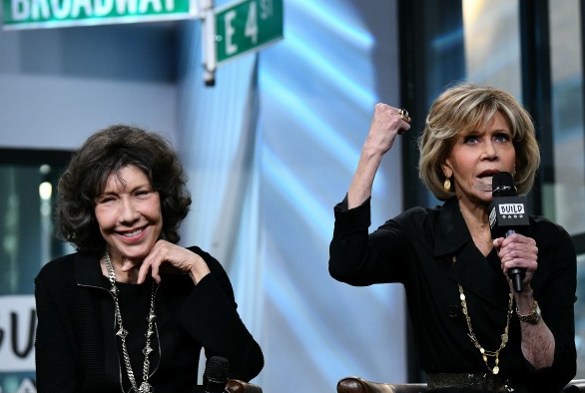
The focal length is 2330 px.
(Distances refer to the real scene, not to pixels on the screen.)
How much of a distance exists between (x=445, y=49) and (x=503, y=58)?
3.59 feet

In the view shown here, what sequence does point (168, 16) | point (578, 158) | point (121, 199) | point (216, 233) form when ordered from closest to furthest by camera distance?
point (121, 199) → point (578, 158) → point (168, 16) → point (216, 233)

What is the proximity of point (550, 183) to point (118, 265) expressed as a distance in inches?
148

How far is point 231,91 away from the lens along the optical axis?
39.9ft

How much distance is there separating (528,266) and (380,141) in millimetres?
787

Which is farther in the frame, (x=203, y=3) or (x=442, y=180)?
(x=203, y=3)

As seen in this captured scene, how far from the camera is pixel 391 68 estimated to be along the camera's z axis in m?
11.6

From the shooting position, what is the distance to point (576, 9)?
29.7 feet

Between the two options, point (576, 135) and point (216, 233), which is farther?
point (216, 233)

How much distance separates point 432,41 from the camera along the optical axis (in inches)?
452

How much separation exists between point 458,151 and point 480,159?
0.30 feet

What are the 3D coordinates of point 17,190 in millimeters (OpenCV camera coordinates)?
(-1654, -39, 14001)

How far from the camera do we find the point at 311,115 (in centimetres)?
1113

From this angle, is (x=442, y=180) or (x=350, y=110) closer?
(x=442, y=180)

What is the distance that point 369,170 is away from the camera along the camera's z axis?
5.51m

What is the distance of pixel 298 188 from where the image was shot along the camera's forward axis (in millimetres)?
10970

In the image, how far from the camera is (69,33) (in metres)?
14.2

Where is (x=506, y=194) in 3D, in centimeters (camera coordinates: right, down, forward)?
(47, -1, 515)

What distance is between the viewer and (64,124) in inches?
547

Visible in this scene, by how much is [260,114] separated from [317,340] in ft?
3.64

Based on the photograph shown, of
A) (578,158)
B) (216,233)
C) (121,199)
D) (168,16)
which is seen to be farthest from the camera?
(216,233)

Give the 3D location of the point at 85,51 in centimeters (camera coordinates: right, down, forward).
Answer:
(-126, -88, 1417)

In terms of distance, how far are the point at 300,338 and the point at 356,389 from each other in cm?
545
